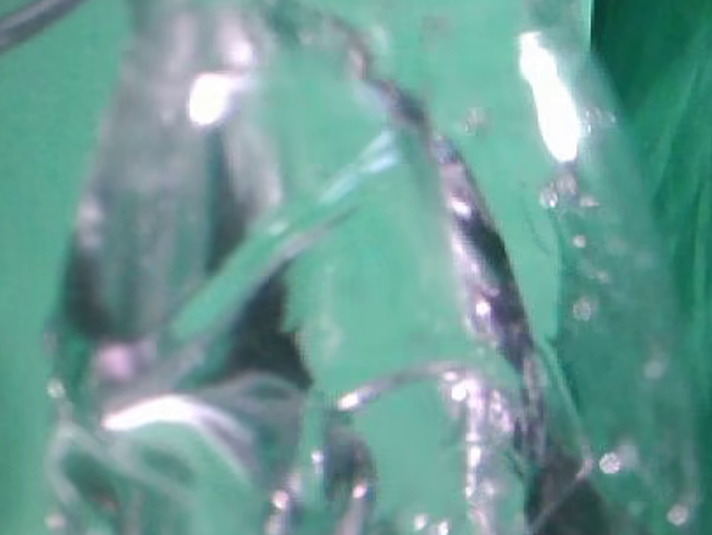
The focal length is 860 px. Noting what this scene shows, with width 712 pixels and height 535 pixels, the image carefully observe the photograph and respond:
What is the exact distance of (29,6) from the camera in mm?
163

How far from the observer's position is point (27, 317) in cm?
17.2

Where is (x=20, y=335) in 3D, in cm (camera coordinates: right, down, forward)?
(-6.5, 1.3, 17.1)

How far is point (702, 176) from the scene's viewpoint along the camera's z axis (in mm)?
389

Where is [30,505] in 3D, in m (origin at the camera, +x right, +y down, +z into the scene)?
(-0.065, 0.048, 0.180)

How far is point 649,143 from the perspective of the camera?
1.312 feet

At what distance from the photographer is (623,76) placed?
404 mm

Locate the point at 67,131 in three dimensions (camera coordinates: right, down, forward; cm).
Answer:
(-5.8, -2.8, 17.5)

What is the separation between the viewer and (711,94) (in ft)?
1.26

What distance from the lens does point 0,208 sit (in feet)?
0.54

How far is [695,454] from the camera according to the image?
390 mm

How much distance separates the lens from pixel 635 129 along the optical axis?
1.320ft
